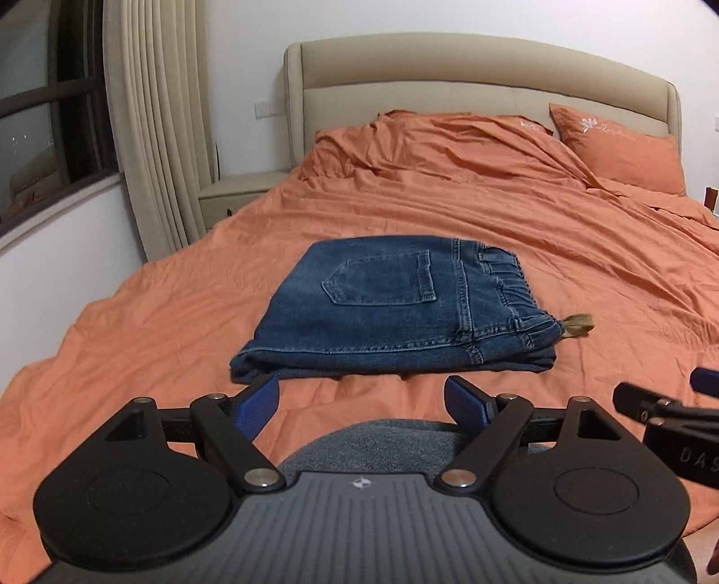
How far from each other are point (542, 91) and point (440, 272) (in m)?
1.259

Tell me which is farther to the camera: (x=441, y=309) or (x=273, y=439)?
(x=441, y=309)

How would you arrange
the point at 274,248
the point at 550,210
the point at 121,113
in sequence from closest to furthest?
the point at 274,248 < the point at 550,210 < the point at 121,113

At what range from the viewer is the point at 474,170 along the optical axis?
92.6 centimetres

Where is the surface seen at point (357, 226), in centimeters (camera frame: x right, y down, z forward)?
(-0.8, -13.4, 60.7)

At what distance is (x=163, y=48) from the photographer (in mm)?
877

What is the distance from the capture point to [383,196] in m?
0.761

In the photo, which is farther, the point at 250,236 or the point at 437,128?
the point at 437,128

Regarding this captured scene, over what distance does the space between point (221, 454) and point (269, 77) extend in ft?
5.652

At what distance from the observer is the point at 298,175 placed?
120.7 centimetres

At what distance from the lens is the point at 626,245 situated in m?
0.532

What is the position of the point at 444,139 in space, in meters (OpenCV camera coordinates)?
(0.265, -0.515, 0.965)

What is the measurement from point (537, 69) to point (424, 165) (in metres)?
0.787

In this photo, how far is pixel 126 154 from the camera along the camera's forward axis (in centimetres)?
92.7

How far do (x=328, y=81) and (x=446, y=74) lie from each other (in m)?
0.508

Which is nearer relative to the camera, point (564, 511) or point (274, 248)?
point (564, 511)

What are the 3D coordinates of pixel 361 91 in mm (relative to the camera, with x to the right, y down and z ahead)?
(-5, -874, 1207)

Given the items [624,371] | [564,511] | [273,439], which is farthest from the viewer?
[624,371]

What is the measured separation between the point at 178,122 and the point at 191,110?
199 mm

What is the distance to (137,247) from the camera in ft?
3.848

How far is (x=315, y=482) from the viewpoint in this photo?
58 mm

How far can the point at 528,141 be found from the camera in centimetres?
91.4

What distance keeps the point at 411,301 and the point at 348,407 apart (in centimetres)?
14.4
